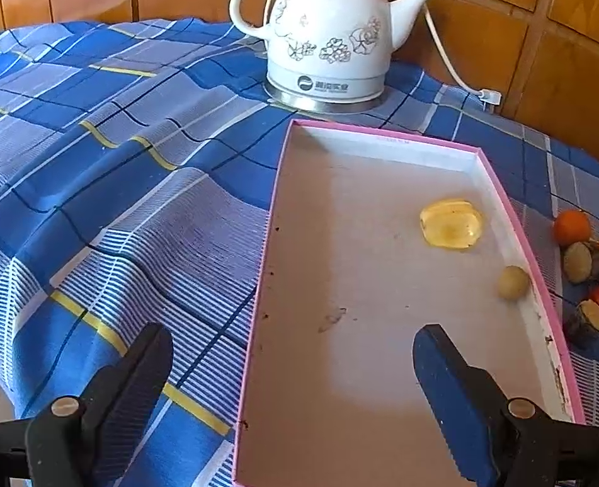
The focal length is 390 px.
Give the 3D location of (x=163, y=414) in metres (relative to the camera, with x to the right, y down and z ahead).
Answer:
(-0.074, 0.094, 0.189)

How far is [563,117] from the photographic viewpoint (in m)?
0.471

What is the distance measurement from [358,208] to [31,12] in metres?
1.209

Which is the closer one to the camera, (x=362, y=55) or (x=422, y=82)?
(x=362, y=55)

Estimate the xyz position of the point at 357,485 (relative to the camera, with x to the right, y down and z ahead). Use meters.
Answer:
(0.029, 0.121, 0.165)

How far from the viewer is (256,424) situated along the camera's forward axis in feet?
0.601

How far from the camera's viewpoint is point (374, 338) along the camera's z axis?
227mm

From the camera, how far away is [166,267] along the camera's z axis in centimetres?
24.6

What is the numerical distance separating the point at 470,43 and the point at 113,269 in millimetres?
545

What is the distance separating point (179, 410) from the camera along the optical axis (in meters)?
0.190

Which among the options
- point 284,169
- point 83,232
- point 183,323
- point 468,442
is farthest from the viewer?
point 284,169

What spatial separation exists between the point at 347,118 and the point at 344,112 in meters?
0.013

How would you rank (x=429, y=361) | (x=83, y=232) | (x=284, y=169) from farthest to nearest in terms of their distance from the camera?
(x=284, y=169)
(x=83, y=232)
(x=429, y=361)

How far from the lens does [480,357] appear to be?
22.1 cm

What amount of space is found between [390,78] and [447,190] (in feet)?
0.889

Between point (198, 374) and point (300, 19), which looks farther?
point (300, 19)

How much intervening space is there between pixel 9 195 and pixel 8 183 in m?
0.016

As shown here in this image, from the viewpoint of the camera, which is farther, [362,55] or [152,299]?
[362,55]

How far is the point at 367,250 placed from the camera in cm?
27.7

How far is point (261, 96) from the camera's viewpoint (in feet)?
1.461

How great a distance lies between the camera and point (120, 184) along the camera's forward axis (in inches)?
11.58

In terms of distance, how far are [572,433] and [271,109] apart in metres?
0.419

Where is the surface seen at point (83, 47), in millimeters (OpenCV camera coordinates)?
(-403, -361, 572)
